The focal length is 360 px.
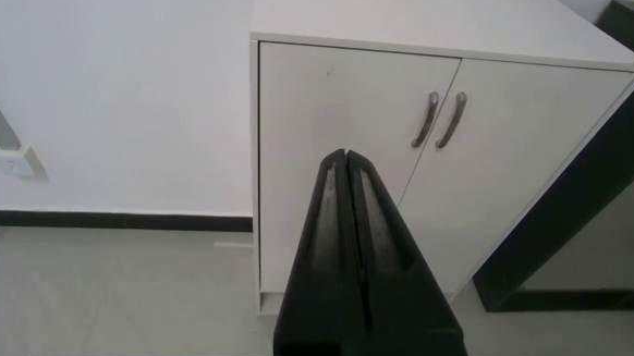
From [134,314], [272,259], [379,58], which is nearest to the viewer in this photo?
[379,58]

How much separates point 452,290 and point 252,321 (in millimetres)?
506

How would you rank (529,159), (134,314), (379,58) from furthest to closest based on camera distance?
(134,314) → (529,159) → (379,58)

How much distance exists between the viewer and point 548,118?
494mm

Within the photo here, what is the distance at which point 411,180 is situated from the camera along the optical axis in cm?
56.4

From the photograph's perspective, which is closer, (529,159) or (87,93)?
(529,159)

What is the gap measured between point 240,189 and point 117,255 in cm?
39.0

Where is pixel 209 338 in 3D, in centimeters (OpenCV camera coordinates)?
(-26.2, 39.0, 86.7)

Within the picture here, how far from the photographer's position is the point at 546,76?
1.464 feet

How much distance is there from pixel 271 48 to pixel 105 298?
2.753 ft

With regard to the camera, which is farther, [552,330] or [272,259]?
[552,330]

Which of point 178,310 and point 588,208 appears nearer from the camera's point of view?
point 588,208

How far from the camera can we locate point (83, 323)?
2.808ft

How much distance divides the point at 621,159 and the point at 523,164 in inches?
8.54

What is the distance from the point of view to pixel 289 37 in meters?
0.375

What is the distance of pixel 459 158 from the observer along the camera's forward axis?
1.756ft

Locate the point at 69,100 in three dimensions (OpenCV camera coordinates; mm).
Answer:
(-517, -161, 737)

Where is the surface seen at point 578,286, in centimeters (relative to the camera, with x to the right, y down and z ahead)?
(68.5, 28.5, 92.5)

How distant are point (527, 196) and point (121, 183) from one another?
92.0cm

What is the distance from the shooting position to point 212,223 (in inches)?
40.67

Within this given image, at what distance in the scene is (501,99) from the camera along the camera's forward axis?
466mm

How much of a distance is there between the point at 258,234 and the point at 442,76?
390mm

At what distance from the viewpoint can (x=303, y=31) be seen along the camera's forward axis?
1.252 ft
